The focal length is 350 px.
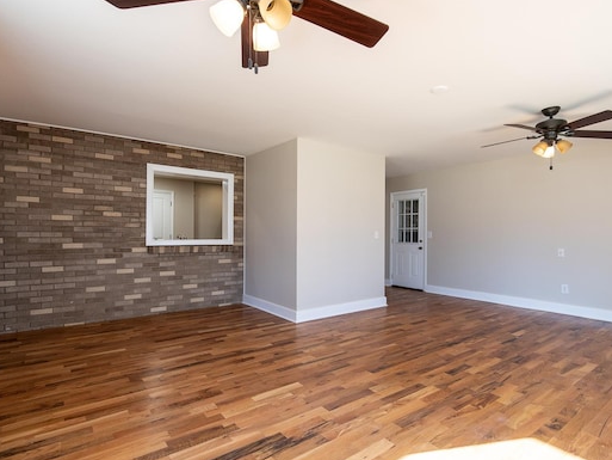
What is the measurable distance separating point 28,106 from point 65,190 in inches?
42.9

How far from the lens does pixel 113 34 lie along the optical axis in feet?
7.57

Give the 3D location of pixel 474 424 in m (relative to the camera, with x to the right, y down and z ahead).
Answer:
(1.02, 1.17, 2.05)

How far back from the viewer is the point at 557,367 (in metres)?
2.89

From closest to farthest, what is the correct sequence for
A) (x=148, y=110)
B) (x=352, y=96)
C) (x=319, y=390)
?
1. (x=319, y=390)
2. (x=352, y=96)
3. (x=148, y=110)

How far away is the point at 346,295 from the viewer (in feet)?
16.6

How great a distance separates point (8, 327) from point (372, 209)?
4728 mm

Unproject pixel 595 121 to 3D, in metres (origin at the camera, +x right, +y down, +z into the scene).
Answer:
(2.55, -0.95, 2.92)

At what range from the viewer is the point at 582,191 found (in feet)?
15.3

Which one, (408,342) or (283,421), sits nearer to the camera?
(283,421)

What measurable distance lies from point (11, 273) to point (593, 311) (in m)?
7.28

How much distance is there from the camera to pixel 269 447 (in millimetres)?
1909

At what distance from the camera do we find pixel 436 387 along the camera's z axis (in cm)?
256

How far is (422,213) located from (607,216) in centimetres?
295

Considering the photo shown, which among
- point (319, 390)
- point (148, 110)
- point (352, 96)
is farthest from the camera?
point (148, 110)

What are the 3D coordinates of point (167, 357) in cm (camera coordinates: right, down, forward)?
(-126, 118, 334)

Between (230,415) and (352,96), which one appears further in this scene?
(352,96)

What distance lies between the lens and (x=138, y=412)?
2327mm

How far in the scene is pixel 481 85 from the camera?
2855 millimetres

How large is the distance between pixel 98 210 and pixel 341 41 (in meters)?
3.90

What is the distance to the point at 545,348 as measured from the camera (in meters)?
3.38

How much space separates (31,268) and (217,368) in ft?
9.38

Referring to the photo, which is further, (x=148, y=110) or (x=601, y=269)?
(x=601, y=269)
